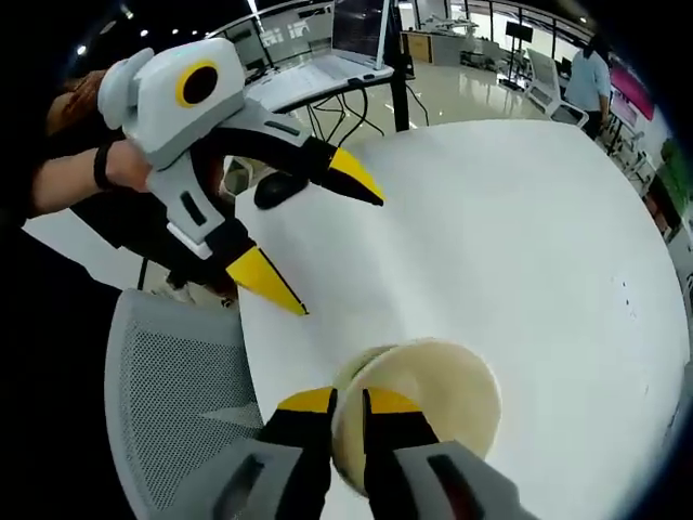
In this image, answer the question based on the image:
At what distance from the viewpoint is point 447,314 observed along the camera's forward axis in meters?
0.234

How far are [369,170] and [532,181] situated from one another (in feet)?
1.025

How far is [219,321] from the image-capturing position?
26.4cm

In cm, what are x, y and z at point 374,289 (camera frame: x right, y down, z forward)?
(3.0, 1.6, 26.3)

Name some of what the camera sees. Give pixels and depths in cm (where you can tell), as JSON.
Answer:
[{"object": "chair", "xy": [174, 412], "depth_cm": 16.5}, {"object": "top cup", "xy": [428, 391]}, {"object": "laptop", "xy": [357, 43]}]

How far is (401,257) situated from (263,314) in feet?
0.621

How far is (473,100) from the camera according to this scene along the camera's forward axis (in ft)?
5.693

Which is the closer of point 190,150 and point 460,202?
point 190,150

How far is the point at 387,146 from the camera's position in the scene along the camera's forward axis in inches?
14.91

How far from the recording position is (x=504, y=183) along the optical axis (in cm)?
29.7

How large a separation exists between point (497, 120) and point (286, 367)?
2.301ft

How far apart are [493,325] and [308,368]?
0.217 m

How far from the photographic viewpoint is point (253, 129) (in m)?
0.124

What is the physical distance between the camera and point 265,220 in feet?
1.145

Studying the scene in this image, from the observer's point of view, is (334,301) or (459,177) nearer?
(334,301)

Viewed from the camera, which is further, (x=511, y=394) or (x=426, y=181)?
(x=426, y=181)

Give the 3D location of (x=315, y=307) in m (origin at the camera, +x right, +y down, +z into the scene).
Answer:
(-0.039, 0.037, 0.268)

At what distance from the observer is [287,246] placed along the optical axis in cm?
31.6
